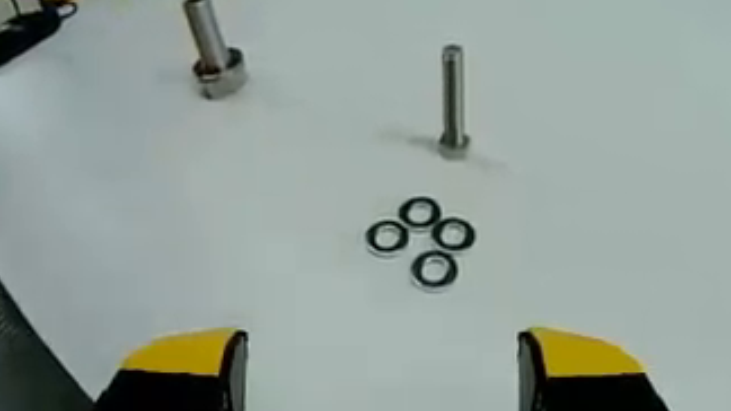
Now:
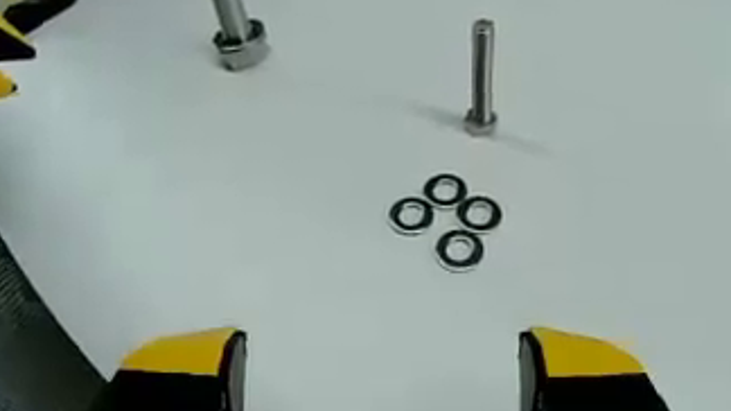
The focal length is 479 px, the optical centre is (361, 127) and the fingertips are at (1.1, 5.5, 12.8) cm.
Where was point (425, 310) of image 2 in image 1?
[407, 329]
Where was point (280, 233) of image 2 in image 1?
[262, 256]
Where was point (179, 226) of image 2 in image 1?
[162, 250]
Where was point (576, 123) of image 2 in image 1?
[548, 141]
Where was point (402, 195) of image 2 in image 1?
[378, 218]
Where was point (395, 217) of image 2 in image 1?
[372, 240]
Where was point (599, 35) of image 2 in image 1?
[570, 53]
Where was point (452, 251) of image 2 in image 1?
[427, 272]
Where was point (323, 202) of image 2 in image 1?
[302, 225]
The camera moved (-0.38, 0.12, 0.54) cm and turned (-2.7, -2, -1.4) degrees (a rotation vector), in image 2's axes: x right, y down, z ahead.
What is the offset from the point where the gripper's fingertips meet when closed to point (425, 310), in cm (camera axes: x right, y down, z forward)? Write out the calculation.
Match in image 1: (407, 329)
Lens distortion: small
With the camera's turn undone = (407, 329) rotated by (2.7, 2, 1.4) degrees = (418, 305)
Disparity in x = 418 - 425 = -7 px, too small to triangulate
Depth ≈ 17.2 cm
Right of the camera ≈ 2.4 cm
Down from the camera ≈ 7.0 cm
From the fingertips = (right, down, depth) - fingertips = (2.4, 7.0, 17.2) - (1.1, 5.5, 12.8) = (1.3, 1.5, 4.4) cm
Between the fingers? no
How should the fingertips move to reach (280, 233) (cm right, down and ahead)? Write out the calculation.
Match in image 1: (262, 256)
Lens distortion: small
With the camera's turn undone = (262, 256) rotated by (2.7, 2, 1.4) degrees = (278, 229)
Disparity in y = 229 - 233 = -4 px, too small to triangulate
Depth ≈ 20.8 cm
Right of the camera = (x - centre x) · depth / focal length = (280 - 361) · 20.8 / 479 = -3.5 cm
Down from the camera = (y - centre y) · depth / focal length = (233 - 127) · 20.8 / 479 = 4.6 cm
From the fingertips = (right, down, depth) - fingertips = (-3.5, 4.6, 20.8) - (1.1, 5.5, 12.8) = (-4.6, -0.9, 8.0) cm
Between the fingers? no
